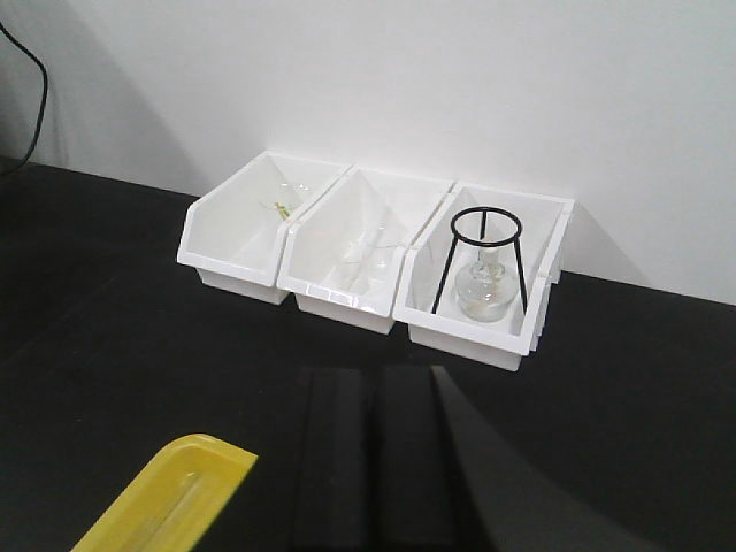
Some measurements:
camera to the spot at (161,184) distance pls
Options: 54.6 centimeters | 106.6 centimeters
106.6 centimeters
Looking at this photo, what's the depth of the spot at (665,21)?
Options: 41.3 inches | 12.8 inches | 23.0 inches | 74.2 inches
23.0 inches
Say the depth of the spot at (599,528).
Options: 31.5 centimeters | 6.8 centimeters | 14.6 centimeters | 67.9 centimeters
6.8 centimeters
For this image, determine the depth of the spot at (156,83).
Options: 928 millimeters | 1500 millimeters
928 millimeters
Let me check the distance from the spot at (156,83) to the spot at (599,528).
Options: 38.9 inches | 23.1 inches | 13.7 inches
38.9 inches
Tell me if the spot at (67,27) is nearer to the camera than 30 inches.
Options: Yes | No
No
